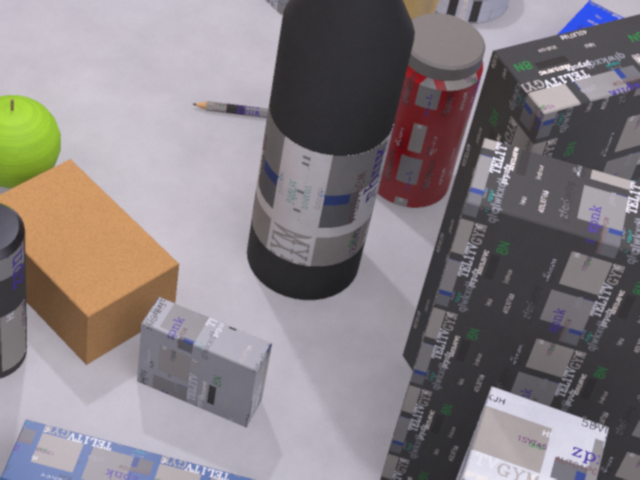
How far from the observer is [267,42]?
51.03 inches

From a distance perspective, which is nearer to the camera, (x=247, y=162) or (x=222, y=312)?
(x=222, y=312)

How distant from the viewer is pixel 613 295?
2.656ft

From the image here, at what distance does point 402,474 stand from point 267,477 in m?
0.092

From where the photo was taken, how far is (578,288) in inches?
32.01

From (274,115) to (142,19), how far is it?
1.103ft

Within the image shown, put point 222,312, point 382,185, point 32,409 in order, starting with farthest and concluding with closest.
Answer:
point 382,185 > point 222,312 > point 32,409

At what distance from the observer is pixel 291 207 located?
103.7cm

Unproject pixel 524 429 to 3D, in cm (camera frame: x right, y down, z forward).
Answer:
(11.3, 10.5, 81.6)

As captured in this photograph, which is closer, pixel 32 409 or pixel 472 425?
pixel 472 425

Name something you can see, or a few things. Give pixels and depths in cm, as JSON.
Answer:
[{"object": "jar", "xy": [432, 110], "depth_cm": 109.9}]

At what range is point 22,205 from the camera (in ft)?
3.465

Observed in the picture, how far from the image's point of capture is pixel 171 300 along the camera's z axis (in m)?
1.067

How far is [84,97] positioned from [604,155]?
49.4 cm

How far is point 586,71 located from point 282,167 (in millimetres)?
245

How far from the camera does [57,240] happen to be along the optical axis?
1.039m

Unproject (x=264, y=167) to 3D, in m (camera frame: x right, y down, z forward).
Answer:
(-0.039, -0.051, 1.043)

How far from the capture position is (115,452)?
949mm
